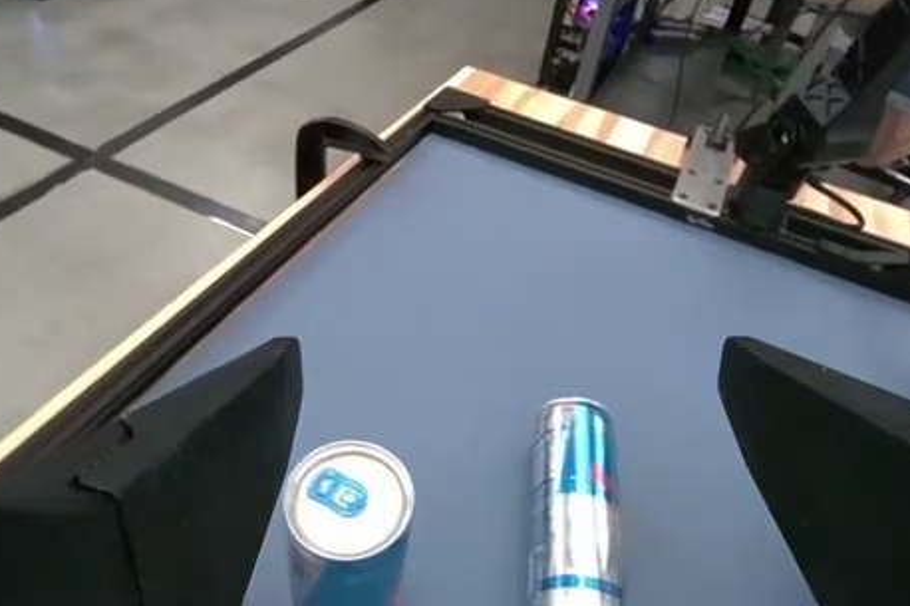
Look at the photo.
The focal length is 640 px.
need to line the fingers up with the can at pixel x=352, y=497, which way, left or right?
left
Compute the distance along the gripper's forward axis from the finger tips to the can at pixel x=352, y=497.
0.110 m along the approach axis.
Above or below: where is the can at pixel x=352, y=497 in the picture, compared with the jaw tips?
The can at pixel x=352, y=497 appears below the jaw tips in the picture.
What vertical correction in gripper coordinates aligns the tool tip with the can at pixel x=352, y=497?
Shift 0.123 m down.
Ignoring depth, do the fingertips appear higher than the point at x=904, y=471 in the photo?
Yes.
